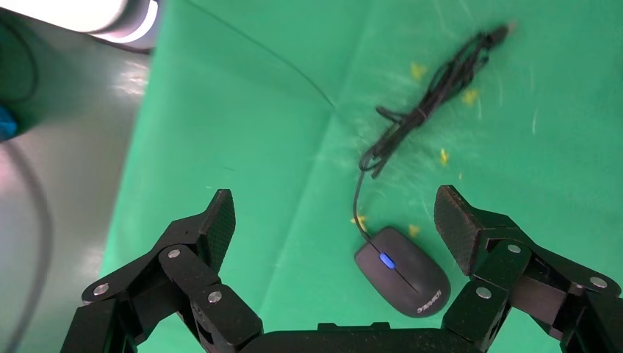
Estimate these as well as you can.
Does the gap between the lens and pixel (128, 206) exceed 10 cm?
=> Yep.
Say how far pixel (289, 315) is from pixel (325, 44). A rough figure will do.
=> About 27 cm.
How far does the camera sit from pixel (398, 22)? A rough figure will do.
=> About 27 cm.
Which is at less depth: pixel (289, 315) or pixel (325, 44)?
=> Pixel (325, 44).
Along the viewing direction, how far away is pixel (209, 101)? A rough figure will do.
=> About 28 cm.
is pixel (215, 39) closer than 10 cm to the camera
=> Nope.
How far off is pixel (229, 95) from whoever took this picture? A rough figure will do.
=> About 28 cm.
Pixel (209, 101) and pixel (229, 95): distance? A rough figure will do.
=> About 2 cm.
